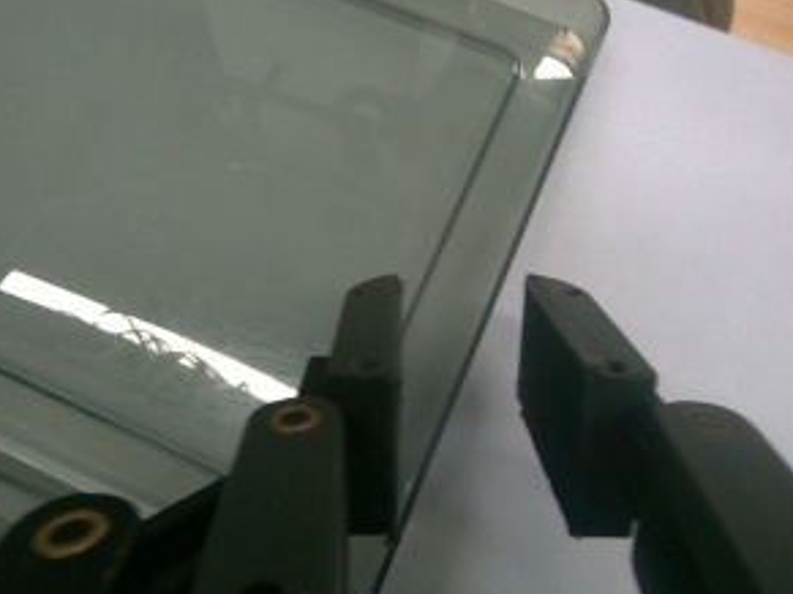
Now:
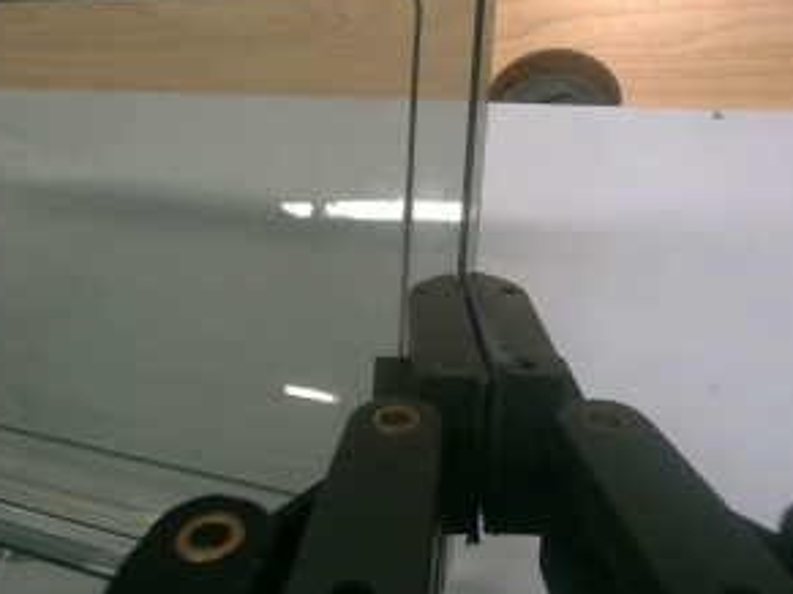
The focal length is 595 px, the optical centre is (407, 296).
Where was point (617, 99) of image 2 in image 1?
[723, 20]
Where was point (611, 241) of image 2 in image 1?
[676, 225]
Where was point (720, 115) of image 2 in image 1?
out of view
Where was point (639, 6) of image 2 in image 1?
out of view
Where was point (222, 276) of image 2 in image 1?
[133, 123]
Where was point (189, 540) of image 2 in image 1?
on the gripper
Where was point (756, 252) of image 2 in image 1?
out of view
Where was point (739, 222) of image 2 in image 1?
out of view
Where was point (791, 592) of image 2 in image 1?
on the gripper
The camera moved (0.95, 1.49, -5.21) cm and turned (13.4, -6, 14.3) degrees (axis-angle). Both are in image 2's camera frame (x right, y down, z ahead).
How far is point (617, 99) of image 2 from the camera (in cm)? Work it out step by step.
In image 1: (723, 20)
Lens distortion: small
With the camera's turn undone = (723, 20) rotated by (-13.4, 6, -14.3) degrees = (713, 92)
Shift in x = 713 - 617 = 96 px
Pixels from centre = 713 - 407 = 306 px
Depth = (focal length * move right - pixels from centre * move ahead) / shift = (595 * 0.95 - 306 * (-5.21)) / 96 = (565.25 - (-1594.26)) / 96 = 2159.51 / 96 = 22.5 cm
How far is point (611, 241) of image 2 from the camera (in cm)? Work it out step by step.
In image 1: (676, 225)
Lens distortion: small
With the camera's turn undone = (676, 225) rotated by (-13.4, 6, -14.3) degrees = (740, 288)
Shift in x = 740 - 611 = 129 px
Pixels from centre = 740 - 407 = 333 px
Depth = (focal length * move right - pixels from centre * move ahead) / shift = (595 * 0.95 - 333 * (-5.21)) / 129 = (565.25 - (-1734.93)) / 129 = 2300.18 / 129 = 17.8 cm
